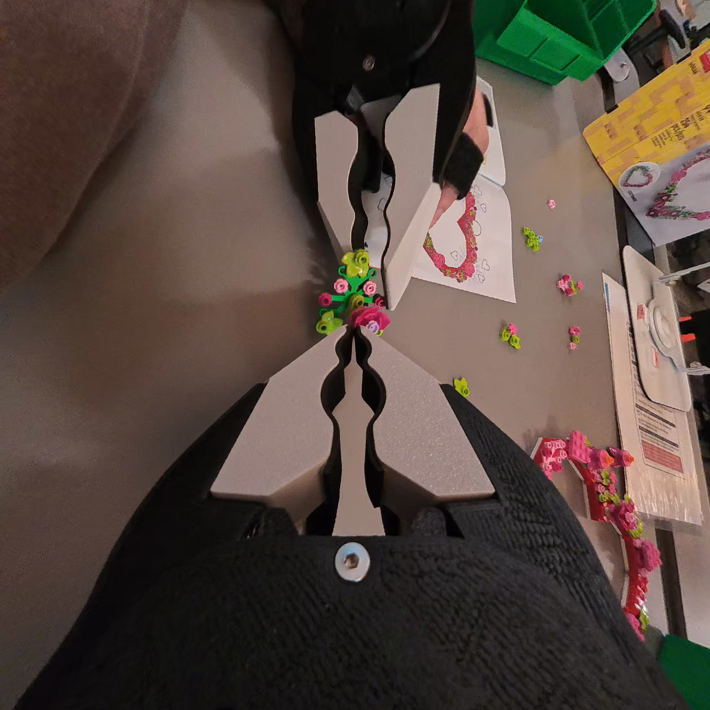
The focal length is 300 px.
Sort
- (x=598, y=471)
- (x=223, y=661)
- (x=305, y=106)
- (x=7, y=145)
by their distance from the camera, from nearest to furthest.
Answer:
(x=223, y=661) → (x=7, y=145) → (x=305, y=106) → (x=598, y=471)

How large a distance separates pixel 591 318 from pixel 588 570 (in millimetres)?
386

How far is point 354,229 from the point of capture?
0.525 ft

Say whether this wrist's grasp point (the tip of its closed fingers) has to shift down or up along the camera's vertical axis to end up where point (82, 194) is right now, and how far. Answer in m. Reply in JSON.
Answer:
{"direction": "up", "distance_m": 0.058}

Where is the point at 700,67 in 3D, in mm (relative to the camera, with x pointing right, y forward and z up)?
(393, 339, 327)

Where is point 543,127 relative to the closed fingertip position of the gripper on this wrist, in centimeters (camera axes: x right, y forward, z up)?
(23.8, 22.1, 27.3)

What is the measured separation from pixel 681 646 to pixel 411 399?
442mm

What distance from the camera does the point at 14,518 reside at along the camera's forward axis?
10.6cm

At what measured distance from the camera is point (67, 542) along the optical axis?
11.1 centimetres

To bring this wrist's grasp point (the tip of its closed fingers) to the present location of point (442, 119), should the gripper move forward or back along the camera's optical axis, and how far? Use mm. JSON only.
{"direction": "back", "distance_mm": 19}

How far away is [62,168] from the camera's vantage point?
0.107 metres

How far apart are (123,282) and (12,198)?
0.142ft

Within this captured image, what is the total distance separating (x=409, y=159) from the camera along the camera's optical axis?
5.57 inches

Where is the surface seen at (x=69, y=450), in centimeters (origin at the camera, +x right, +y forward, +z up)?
(-11.1, 11.6, -3.7)

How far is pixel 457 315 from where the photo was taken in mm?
238

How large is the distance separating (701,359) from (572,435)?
165.1 centimetres

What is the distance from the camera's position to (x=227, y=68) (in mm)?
178

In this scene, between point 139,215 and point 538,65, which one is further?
point 538,65

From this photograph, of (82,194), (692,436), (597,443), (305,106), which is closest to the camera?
(82,194)

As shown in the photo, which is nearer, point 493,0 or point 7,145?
point 7,145

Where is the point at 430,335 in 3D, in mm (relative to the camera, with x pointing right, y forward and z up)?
(56, 220, 15)

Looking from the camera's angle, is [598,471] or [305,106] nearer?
[305,106]

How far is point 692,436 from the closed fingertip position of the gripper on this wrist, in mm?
584

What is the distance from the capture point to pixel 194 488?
6.6 cm

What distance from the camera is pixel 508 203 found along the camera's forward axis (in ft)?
0.991

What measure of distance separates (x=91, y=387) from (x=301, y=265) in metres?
0.117

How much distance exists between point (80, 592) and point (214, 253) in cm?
15.1
